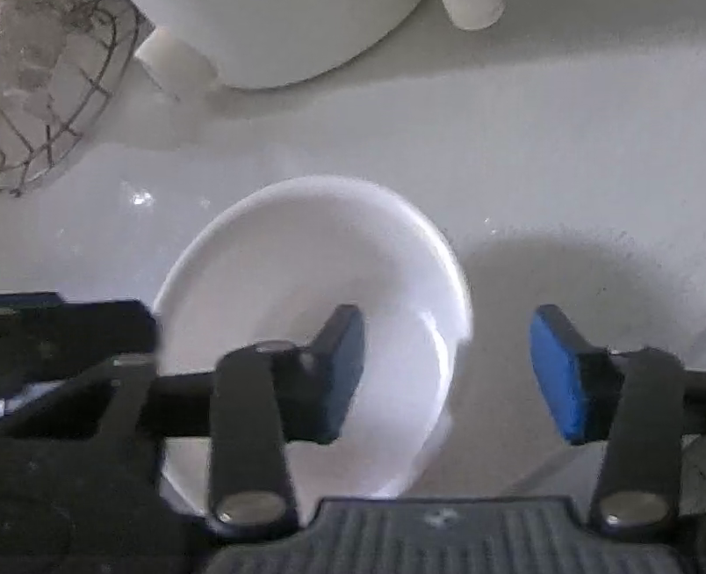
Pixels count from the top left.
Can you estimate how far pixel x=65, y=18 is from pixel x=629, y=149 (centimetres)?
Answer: 32.0 cm
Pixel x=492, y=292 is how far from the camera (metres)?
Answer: 0.228 m
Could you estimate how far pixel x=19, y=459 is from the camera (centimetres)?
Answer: 6.5 cm
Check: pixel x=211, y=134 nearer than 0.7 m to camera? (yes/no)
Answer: Yes
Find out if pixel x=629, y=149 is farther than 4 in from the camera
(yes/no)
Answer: Yes
